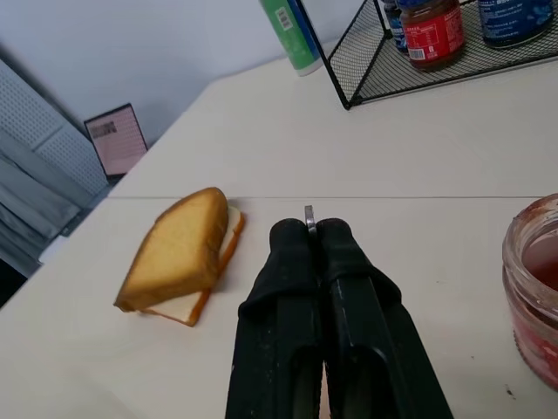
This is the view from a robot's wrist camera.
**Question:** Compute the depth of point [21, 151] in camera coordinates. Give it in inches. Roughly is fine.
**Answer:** Measured from the camera, point [21, 151] is 49 inches away.

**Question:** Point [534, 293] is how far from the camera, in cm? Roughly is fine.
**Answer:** From the lens, point [534, 293] is about 12 centimeters away.

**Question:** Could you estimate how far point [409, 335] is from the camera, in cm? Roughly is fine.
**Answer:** From the viewpoint of this photo, point [409, 335] is 6 centimeters away.

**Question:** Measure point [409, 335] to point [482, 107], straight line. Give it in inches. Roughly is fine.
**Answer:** A straight line from point [409, 335] to point [482, 107] would be 12 inches long.

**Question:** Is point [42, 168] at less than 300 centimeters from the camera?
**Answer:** yes

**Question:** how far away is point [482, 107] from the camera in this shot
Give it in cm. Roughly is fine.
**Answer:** From the viewpoint of this photo, point [482, 107] is 30 centimeters away.

